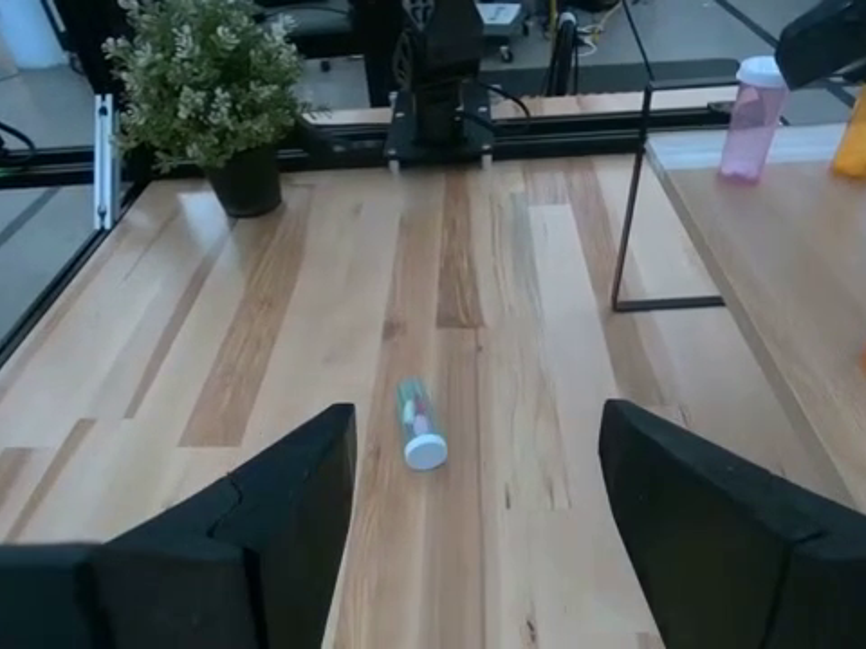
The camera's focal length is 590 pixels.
Judging by the picture, is the pink bottle near [762, 98] right of the gripper or left of it?
right
For the gripper to back away from the pink bottle near [762, 98], is the correct image-space direction up or down?
down
Would advancing the gripper 15 inches along its pointing direction carry the fingertips beyond the point level with the pink bottle near [762, 98]?
yep
